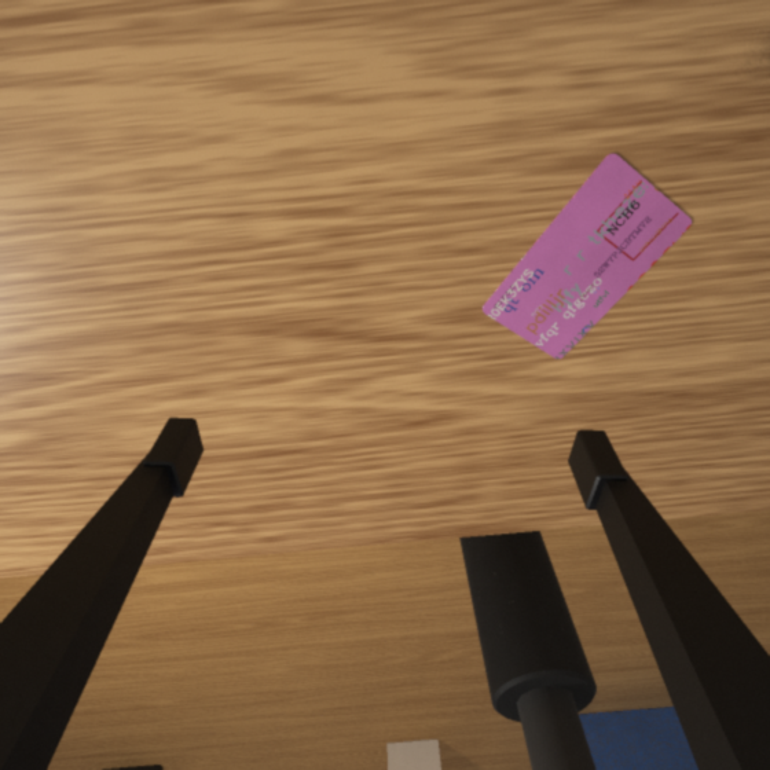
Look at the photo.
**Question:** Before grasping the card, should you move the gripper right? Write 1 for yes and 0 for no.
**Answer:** 1

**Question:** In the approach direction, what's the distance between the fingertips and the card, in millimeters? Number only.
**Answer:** 131

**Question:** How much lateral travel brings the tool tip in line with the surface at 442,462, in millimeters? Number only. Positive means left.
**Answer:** -31

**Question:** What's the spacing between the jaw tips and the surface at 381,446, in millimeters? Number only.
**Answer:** 168

